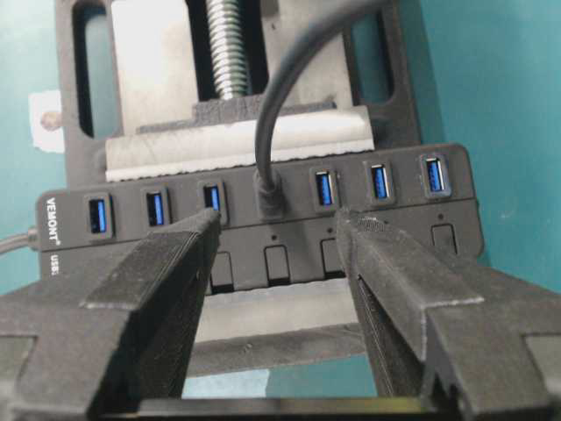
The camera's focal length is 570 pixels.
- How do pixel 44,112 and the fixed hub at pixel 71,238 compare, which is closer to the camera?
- The fixed hub at pixel 71,238.
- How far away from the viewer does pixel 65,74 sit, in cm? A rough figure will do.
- 27cm.
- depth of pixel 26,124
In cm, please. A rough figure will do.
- 27cm.
